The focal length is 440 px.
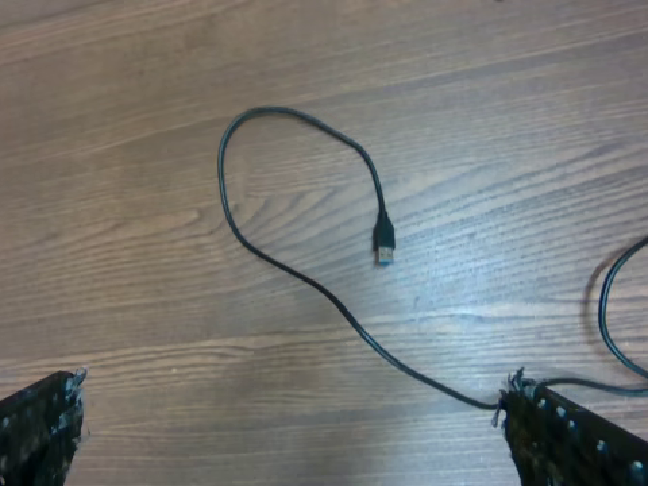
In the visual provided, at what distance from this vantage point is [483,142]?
0.398 metres

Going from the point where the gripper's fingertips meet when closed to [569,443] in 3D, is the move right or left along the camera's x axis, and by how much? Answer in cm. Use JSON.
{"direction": "right", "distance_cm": 4.8}

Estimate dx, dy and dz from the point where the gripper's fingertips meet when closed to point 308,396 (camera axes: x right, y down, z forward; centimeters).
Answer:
(-0.7, 9.7, 27.8)

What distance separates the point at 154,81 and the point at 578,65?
407 mm

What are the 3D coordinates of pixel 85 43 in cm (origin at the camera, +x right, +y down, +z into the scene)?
(-26.4, -22.1, 46.8)

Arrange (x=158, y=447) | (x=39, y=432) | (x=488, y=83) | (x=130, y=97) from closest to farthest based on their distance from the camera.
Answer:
(x=39, y=432) → (x=158, y=447) → (x=488, y=83) → (x=130, y=97)

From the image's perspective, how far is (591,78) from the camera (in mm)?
399

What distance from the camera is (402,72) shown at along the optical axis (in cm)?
42.0

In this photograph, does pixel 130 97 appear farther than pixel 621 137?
Yes

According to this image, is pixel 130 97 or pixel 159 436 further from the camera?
pixel 130 97

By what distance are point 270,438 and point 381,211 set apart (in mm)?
218

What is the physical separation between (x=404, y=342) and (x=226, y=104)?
11.16 inches

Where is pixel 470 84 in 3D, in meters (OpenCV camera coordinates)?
(0.134, -0.146, 0.410)

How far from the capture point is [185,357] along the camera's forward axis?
390 millimetres

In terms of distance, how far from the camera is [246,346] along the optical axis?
386 millimetres

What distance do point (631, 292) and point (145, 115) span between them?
47.0cm

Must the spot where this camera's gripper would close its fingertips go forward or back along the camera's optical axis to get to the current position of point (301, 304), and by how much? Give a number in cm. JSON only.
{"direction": "forward", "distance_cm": 29.3}

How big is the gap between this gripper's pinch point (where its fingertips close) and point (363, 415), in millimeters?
295

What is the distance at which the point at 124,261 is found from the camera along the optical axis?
0.414 m

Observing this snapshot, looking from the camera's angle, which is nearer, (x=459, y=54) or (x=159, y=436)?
(x=159, y=436)

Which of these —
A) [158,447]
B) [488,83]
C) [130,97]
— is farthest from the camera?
[130,97]

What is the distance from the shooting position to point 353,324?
0.379 metres

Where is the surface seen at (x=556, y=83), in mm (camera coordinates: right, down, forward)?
(207, -143, 402)

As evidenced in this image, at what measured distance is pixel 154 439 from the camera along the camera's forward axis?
0.379m

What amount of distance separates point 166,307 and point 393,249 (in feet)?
0.703

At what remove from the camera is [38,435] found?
0.077 meters

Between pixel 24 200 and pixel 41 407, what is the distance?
45.2 cm
